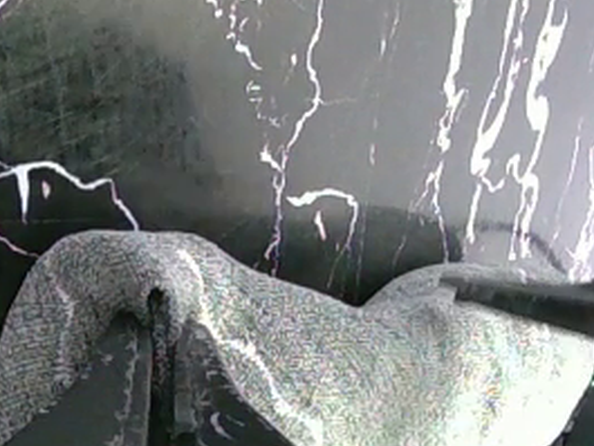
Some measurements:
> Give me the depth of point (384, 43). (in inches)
8.5
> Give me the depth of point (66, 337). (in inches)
5.5
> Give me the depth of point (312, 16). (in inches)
7.3
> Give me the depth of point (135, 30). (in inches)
5.6
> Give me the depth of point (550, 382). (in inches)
10.4
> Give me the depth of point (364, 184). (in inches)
9.3
